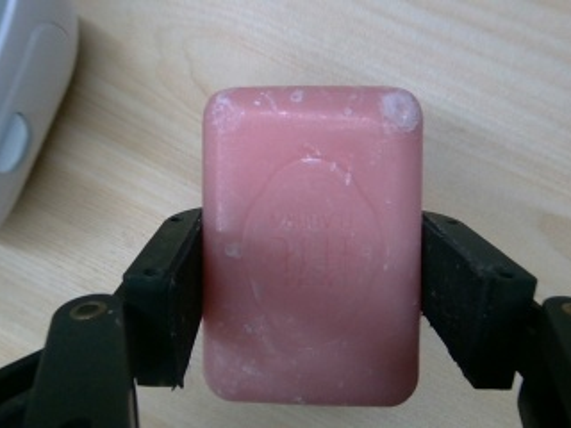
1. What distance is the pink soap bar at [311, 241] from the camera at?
8.4cm
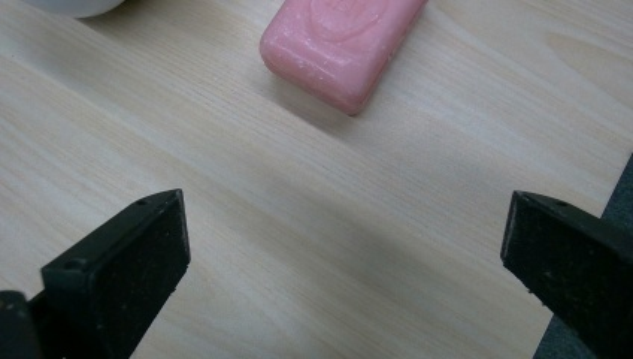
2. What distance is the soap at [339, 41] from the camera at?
13.4cm
